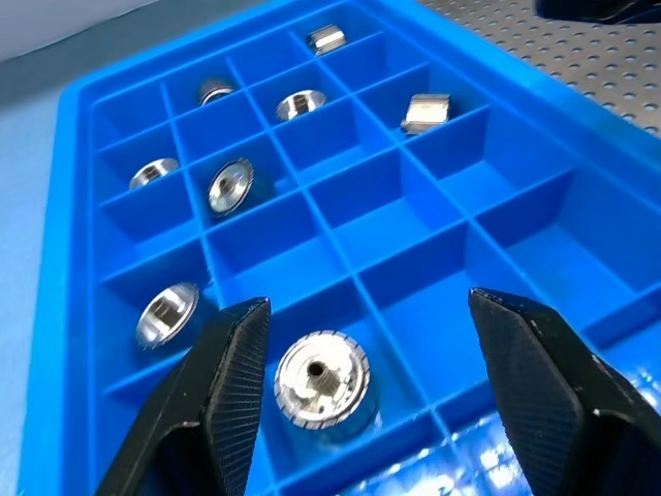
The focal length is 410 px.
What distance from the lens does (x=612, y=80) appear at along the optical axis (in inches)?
9.96

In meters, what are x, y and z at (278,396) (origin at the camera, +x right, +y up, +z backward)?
(-0.019, -0.054, -0.150)

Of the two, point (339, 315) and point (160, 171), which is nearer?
point (339, 315)

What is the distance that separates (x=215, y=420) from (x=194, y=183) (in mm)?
187

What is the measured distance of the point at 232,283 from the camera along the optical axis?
0.664 feet

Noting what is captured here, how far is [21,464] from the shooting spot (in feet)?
0.417

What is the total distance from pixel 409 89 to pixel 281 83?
0.084 m

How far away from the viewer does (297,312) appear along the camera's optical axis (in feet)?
0.537

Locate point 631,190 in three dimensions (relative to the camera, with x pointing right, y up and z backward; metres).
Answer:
(0.109, 0.022, -0.145)

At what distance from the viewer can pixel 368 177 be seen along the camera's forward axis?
0.205m

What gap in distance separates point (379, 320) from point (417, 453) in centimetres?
4.8

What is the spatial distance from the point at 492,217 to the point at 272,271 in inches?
4.32

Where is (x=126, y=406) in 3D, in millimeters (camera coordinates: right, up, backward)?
(-80, -62, -160)

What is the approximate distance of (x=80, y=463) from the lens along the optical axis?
129 millimetres

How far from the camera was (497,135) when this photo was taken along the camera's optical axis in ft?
0.677

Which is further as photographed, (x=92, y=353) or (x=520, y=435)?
(x=92, y=353)

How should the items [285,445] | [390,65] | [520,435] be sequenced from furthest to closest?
[390,65] > [285,445] > [520,435]

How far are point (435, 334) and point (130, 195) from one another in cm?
17.9

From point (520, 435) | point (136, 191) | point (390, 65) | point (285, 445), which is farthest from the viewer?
point (390, 65)

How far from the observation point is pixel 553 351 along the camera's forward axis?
0.233 feet

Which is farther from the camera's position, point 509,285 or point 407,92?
point 407,92

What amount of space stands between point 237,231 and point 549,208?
144 mm

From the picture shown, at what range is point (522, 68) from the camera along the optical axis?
183mm
